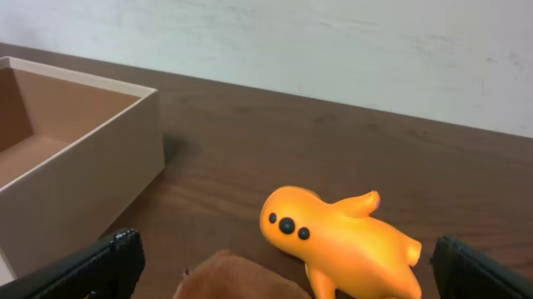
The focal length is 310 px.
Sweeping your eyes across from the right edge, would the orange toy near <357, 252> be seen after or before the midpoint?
before

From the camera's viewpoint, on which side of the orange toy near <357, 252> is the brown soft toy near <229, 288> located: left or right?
left

